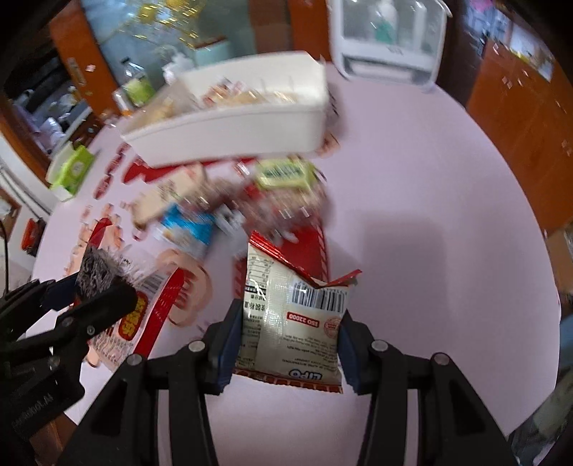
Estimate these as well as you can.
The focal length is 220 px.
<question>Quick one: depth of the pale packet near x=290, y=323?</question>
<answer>0.107 m</answer>
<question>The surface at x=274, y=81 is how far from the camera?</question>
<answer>0.363 m</answer>
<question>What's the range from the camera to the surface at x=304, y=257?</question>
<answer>0.223 m</answer>
